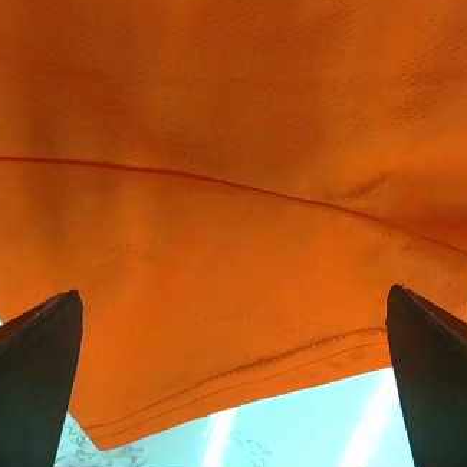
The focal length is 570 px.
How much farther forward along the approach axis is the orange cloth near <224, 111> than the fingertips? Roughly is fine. 5 cm
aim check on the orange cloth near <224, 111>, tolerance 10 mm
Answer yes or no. No
